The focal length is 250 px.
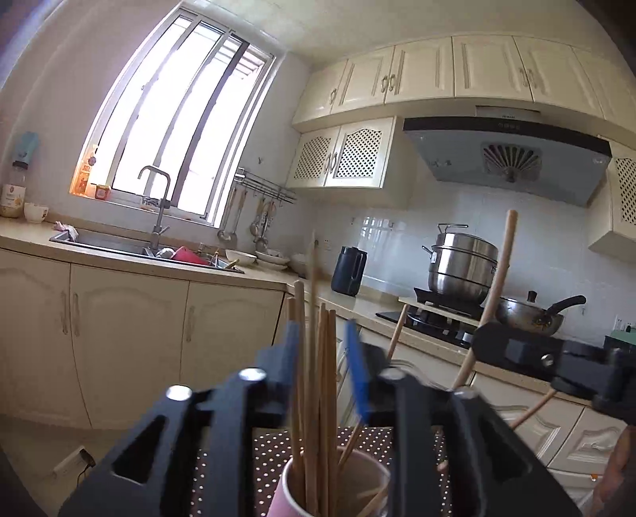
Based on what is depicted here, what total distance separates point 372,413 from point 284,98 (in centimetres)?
179.4

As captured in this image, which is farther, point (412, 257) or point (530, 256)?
point (412, 257)

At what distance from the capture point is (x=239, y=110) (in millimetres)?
1292

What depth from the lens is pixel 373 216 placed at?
1452mm

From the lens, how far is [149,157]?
0.99 m

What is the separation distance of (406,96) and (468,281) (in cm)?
87.7

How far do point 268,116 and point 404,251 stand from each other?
1192 mm

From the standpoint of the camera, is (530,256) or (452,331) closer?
(452,331)

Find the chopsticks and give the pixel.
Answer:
(313,381)

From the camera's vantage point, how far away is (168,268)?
656mm

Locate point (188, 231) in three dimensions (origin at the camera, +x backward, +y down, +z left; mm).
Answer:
(-1161, -185, 702)

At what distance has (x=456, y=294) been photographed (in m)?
0.77

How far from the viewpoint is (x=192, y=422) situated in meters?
0.06

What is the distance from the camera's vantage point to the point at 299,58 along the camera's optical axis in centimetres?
133.8

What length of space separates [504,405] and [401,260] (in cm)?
96.1

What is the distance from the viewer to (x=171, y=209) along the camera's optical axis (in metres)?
1.14

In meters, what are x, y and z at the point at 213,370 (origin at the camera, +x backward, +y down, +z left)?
(-0.839, 0.411, 0.422)

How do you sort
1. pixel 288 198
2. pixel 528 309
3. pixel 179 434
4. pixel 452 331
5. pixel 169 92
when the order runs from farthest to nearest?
1. pixel 288 198
2. pixel 169 92
3. pixel 452 331
4. pixel 528 309
5. pixel 179 434
